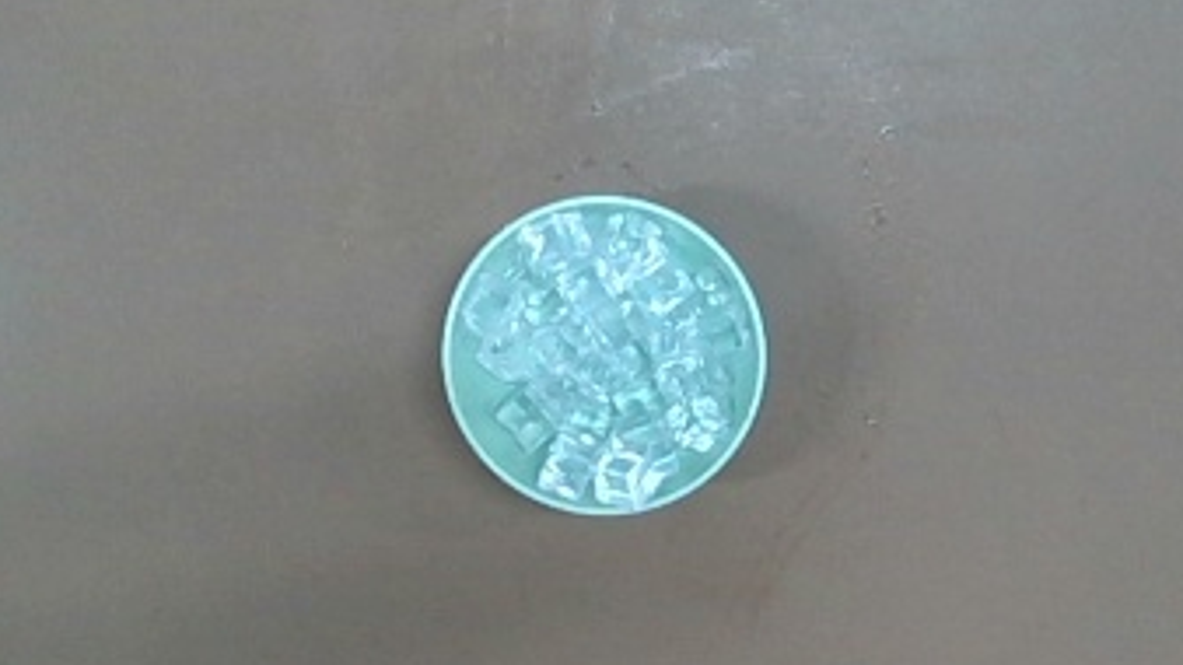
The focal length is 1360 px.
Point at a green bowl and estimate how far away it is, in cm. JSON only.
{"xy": [474, 390], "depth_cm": 57.0}
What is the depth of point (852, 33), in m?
0.594
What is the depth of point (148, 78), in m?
0.596
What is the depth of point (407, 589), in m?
0.632
